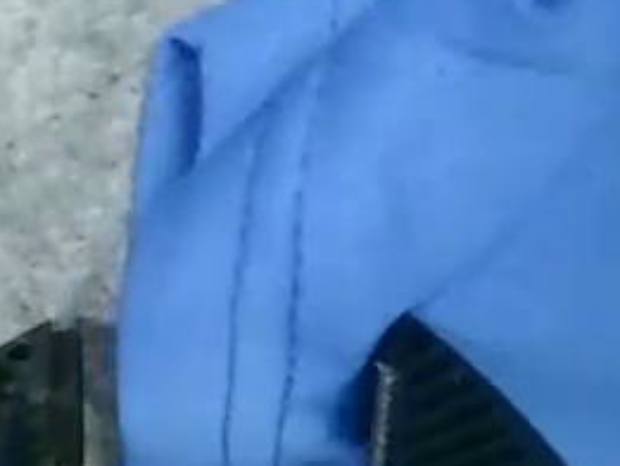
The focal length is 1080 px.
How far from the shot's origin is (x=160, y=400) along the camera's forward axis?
113 millimetres

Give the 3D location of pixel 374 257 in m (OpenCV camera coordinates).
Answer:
(0.006, 0.003, 0.112)

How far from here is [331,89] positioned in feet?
0.346

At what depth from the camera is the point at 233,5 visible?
0.348 feet

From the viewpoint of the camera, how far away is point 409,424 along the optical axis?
10.9cm

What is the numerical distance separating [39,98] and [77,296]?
0.078ft

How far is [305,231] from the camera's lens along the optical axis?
0.109m

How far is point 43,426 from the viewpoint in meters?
0.114

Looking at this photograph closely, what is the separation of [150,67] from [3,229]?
0.081 feet

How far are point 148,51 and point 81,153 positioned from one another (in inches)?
0.52

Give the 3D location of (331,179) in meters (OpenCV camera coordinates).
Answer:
(0.002, -0.005, 0.108)

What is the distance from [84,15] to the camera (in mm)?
105

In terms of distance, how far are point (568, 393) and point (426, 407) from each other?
0.071ft

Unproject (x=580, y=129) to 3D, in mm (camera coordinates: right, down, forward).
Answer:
(26, -10, 112)

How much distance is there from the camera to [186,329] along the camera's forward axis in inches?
4.38

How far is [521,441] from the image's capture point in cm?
10.6

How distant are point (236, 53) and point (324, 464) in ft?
0.152
